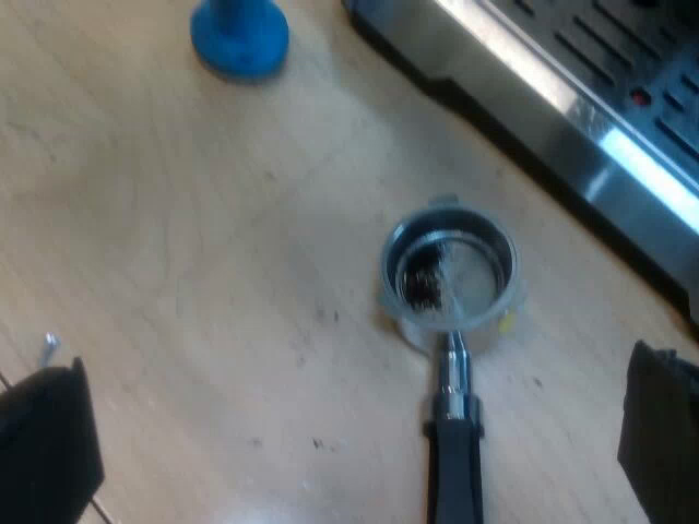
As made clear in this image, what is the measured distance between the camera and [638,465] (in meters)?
0.10

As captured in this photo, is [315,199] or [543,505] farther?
[315,199]

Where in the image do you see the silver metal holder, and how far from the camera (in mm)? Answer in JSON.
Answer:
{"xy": [505, 262], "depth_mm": 302}

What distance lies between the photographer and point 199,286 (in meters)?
0.31

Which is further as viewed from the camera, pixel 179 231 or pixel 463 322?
pixel 179 231

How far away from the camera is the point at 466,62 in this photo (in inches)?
12.82

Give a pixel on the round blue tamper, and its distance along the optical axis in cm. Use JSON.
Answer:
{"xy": [239, 38], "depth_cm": 33.3}

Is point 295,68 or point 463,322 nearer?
point 463,322

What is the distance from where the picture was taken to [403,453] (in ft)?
0.94

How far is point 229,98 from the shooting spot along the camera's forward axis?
0.35 metres

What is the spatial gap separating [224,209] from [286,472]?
127mm

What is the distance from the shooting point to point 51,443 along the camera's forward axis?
86mm

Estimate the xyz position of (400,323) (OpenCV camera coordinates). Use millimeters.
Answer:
(19, 23, 309)

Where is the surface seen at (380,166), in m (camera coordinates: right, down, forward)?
(0.011, -0.055, 0.343)

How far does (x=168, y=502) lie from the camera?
0.883 feet

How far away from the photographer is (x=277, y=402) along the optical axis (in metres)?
0.29

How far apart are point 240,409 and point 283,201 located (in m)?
0.10

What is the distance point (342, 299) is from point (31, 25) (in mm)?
218

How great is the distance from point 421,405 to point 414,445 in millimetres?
18
